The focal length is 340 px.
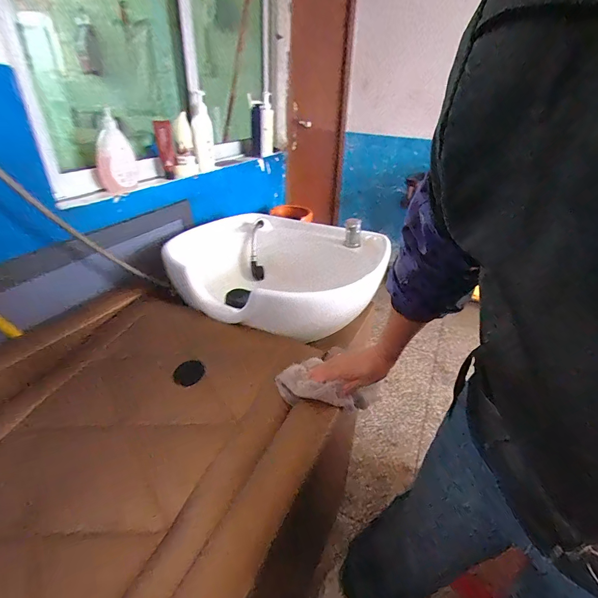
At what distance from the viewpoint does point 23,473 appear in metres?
0.558

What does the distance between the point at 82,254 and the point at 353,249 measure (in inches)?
28.56

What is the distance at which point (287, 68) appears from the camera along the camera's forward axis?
1511mm

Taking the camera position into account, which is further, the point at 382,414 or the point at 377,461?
the point at 382,414

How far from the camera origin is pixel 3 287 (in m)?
0.727

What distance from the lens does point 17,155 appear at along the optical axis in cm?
81.2

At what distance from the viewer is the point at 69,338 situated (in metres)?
0.734

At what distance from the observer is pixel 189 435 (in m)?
0.602

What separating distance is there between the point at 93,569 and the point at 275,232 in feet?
3.084

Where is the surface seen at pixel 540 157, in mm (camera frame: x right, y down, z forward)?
(122, -72, 172)

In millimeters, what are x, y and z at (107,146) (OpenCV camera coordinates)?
(-473, -377, 841)

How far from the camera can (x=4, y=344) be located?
0.720 meters

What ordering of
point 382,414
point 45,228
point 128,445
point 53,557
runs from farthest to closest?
point 382,414
point 45,228
point 128,445
point 53,557

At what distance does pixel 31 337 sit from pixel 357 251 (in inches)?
33.58

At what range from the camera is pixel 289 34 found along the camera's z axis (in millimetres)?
1473

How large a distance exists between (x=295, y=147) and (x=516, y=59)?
1.746m

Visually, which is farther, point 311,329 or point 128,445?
point 311,329

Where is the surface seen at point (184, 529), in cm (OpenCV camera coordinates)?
(-16.2, 32.7, 48.2)

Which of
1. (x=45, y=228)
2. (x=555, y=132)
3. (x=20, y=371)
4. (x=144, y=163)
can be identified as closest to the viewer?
(x=555, y=132)

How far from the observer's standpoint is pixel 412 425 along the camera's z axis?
1.350 meters

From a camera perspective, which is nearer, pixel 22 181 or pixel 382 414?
pixel 22 181

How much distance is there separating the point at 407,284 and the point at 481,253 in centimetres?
22.1

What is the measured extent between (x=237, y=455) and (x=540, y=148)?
55.2cm
